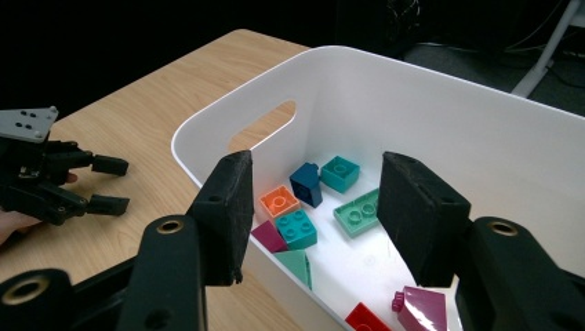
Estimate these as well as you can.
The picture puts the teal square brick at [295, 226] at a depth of 28.7 cm.
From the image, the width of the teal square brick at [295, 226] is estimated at 2.9 cm.
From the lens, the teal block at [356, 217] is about 30.1 cm away.
